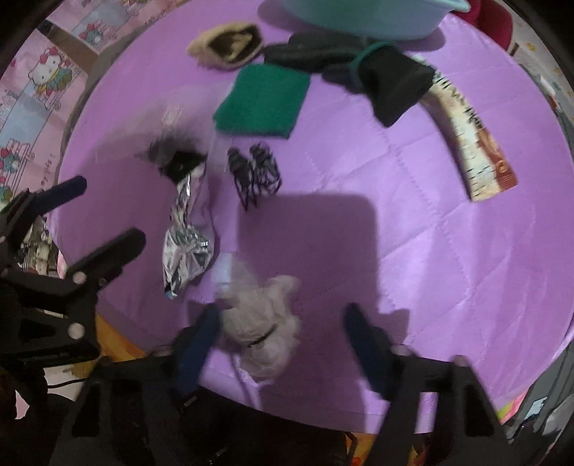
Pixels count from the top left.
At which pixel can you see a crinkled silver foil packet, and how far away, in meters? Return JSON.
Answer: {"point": [187, 247], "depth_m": 0.131}
